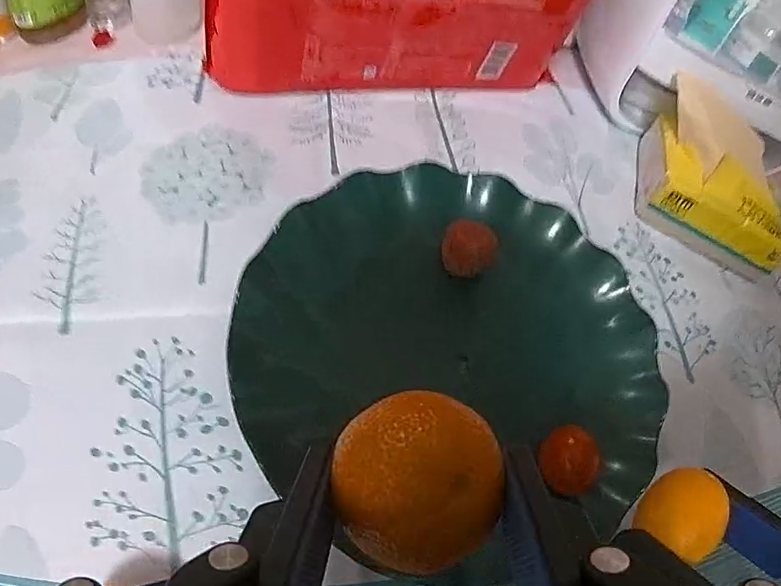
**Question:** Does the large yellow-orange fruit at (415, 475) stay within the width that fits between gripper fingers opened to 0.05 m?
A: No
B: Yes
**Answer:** B: Yes

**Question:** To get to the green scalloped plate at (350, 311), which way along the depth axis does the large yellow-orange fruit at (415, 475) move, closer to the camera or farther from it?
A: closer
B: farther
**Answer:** B: farther

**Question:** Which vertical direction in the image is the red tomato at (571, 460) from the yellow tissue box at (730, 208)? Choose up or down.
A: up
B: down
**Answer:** B: down

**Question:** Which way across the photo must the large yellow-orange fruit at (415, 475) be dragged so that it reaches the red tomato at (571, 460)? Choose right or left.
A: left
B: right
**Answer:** B: right

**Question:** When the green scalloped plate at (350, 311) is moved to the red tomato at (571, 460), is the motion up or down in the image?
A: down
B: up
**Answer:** A: down

